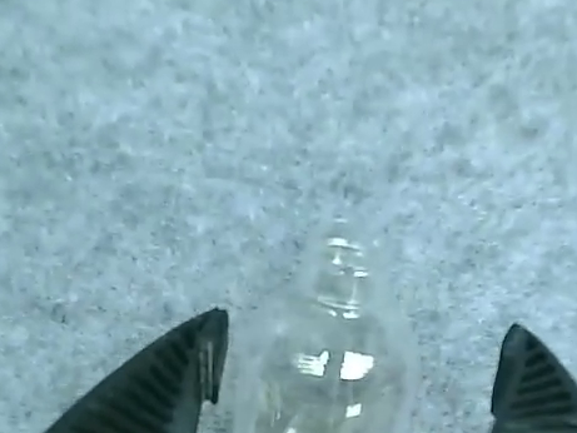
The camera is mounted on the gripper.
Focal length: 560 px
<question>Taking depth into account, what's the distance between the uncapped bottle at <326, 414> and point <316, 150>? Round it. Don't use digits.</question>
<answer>seven centimetres</answer>
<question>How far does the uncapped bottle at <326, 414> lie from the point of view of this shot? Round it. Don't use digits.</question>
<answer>sixteen centimetres</answer>
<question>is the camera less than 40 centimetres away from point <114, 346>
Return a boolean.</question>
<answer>true</answer>
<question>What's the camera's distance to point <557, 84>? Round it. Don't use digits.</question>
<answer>thirteen centimetres</answer>
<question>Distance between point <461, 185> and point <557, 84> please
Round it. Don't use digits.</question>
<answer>three centimetres</answer>
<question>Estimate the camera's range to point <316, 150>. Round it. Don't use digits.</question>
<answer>thirteen centimetres</answer>
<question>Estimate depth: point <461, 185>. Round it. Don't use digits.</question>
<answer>fourteen centimetres</answer>
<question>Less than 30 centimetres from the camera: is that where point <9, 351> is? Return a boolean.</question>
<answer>true</answer>
